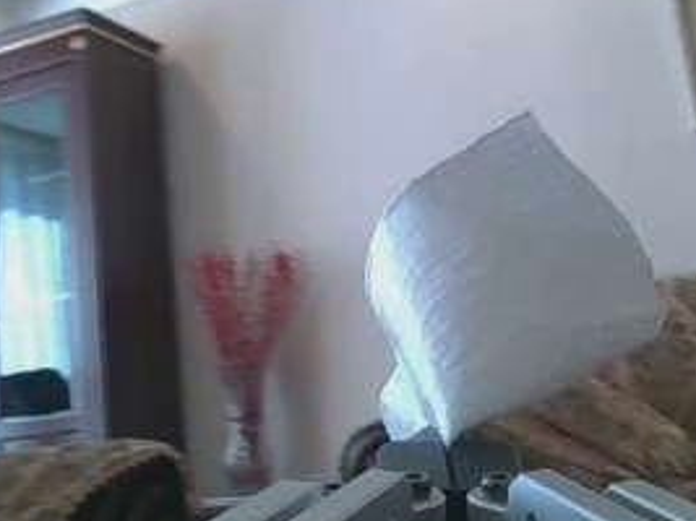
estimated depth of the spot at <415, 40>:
3.19 meters
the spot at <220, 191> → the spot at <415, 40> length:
0.83 meters
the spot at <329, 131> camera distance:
3.28 meters
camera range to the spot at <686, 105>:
2.79 meters
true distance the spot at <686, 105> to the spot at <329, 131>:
1.12 meters
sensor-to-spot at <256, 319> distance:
3.19 meters
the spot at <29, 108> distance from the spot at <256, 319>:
1.02 meters
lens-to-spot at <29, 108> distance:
3.33 meters
